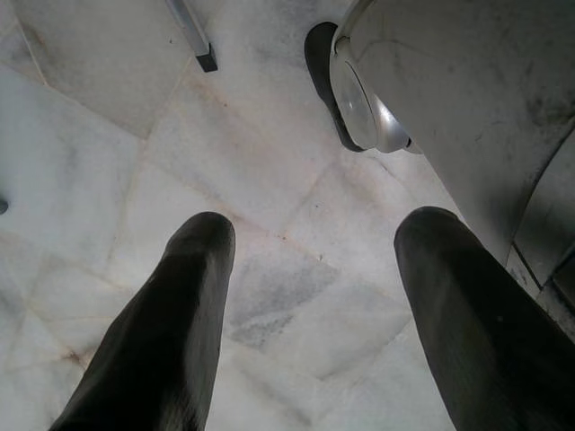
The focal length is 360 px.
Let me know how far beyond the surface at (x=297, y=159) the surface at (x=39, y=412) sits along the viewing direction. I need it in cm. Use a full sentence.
With the surface at (x=297, y=159) set to zero depth, the surface at (x=39, y=412) sits at 26.1 centimeters.

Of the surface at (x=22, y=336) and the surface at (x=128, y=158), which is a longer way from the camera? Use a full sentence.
Of the pair the surface at (x=22, y=336) and the surface at (x=128, y=158), the one farther out is the surface at (x=22, y=336).

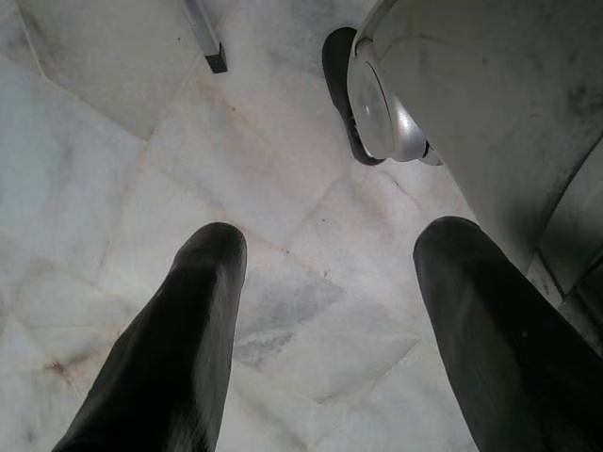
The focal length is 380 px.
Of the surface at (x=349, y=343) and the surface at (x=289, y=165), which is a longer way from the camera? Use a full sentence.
Of the pair the surface at (x=349, y=343) and the surface at (x=289, y=165), the one farther out is the surface at (x=349, y=343).

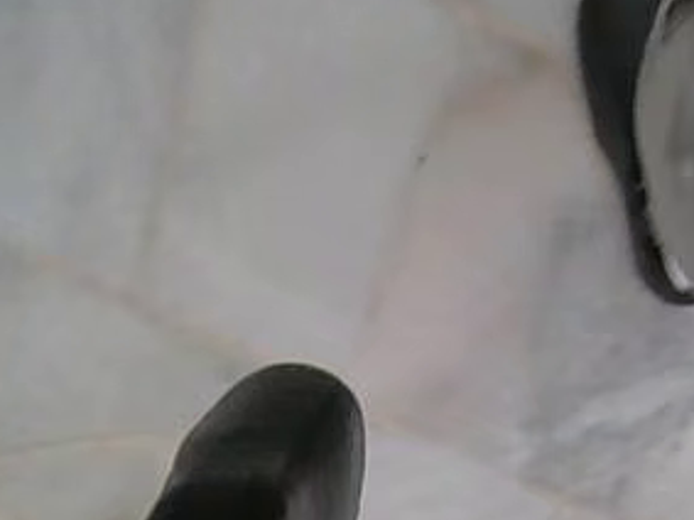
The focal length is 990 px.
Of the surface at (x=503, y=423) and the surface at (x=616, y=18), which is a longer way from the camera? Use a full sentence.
Of the pair the surface at (x=503, y=423) and the surface at (x=616, y=18), the one farther out is the surface at (x=503, y=423).

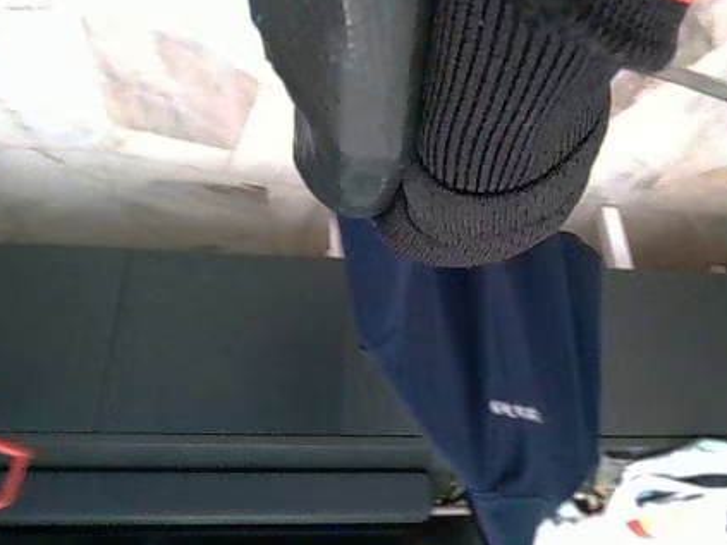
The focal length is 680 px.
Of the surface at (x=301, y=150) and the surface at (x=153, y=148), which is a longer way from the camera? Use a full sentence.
Of the pair the surface at (x=301, y=150) and the surface at (x=153, y=148), the one farther out is the surface at (x=153, y=148).

